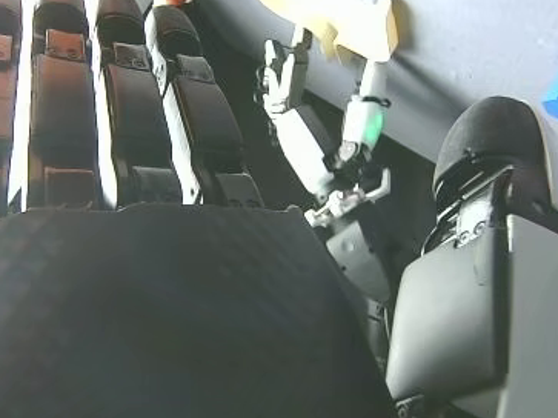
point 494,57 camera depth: 42 cm
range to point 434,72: 52 cm
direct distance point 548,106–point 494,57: 8 cm
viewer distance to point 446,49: 45 cm
